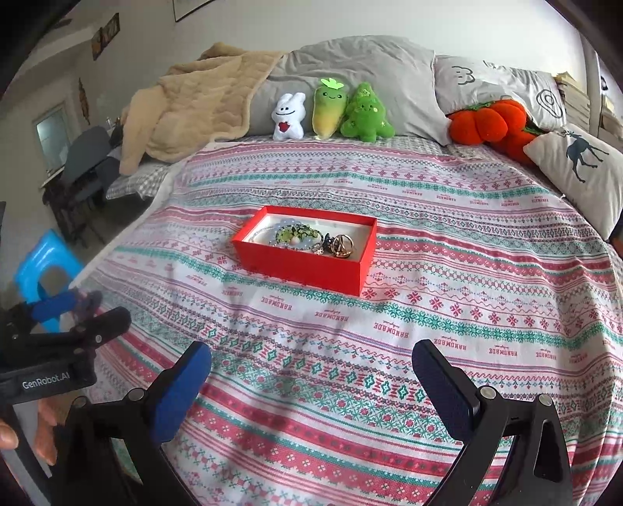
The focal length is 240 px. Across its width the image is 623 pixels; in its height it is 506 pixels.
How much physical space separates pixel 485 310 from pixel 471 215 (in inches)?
8.59

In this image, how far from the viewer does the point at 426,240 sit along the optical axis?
330 mm

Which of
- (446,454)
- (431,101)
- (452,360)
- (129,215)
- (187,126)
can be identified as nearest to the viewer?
(446,454)

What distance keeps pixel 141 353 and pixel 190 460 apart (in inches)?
6.25

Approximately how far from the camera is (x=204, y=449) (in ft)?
0.54

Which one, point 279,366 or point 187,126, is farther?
point 187,126

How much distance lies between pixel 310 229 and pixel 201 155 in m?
0.62

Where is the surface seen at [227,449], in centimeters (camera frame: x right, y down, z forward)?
(-7.9, 16.3, 16.8)

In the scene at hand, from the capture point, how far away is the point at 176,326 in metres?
0.28

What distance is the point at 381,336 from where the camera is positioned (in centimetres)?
24.8

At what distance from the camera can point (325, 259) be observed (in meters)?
0.27

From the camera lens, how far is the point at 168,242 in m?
0.39

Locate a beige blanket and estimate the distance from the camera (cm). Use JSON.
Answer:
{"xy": [194, 101], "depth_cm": 79.0}

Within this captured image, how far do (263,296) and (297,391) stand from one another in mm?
138

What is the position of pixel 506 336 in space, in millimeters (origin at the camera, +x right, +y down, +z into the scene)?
(231, 75, 210)

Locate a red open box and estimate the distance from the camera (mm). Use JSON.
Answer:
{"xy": [304, 268], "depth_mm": 296}

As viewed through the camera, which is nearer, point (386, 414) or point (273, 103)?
point (386, 414)

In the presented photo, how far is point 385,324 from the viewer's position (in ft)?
0.83

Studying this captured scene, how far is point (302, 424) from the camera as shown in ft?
0.59
